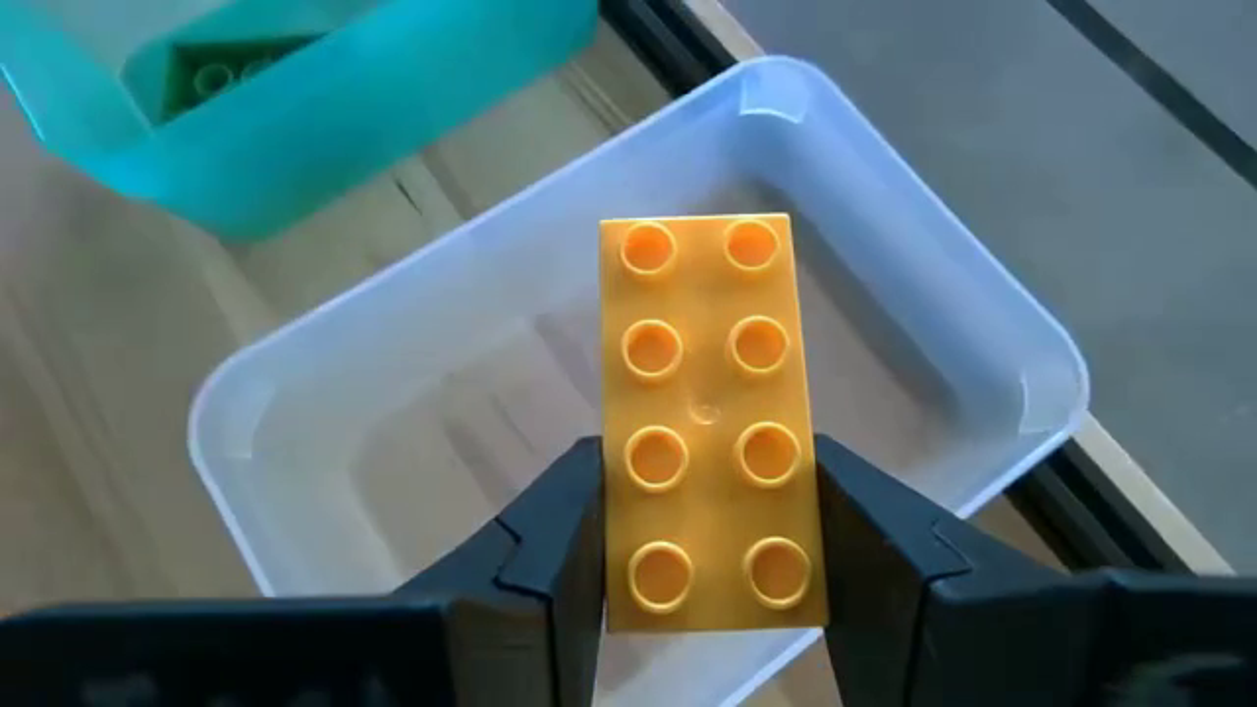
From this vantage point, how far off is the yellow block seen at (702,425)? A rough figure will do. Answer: 9 cm.
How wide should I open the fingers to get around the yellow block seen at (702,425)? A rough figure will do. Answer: 3 cm.
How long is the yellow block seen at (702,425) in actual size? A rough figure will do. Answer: 6 cm.
